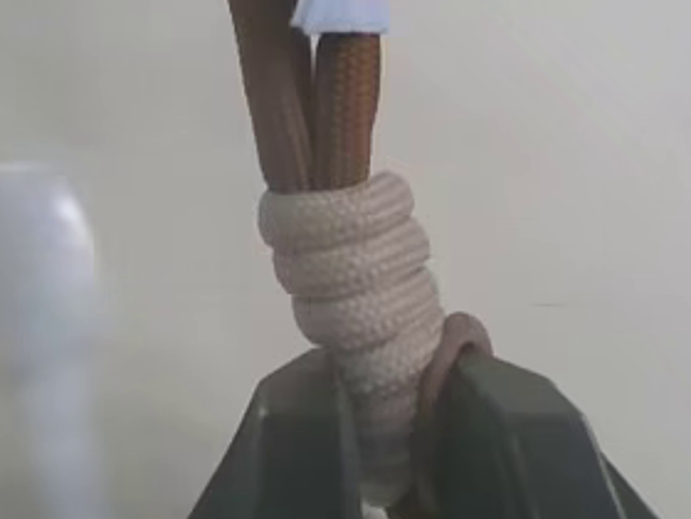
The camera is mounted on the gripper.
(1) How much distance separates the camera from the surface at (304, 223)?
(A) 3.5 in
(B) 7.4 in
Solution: A
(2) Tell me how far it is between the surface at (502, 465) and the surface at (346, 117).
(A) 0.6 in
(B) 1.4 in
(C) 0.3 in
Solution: B
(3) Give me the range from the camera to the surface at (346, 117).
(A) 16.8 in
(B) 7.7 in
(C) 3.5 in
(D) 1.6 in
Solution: C
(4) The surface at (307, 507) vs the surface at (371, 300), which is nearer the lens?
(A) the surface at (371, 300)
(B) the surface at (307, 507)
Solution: B
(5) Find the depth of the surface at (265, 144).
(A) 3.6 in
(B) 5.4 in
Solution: A
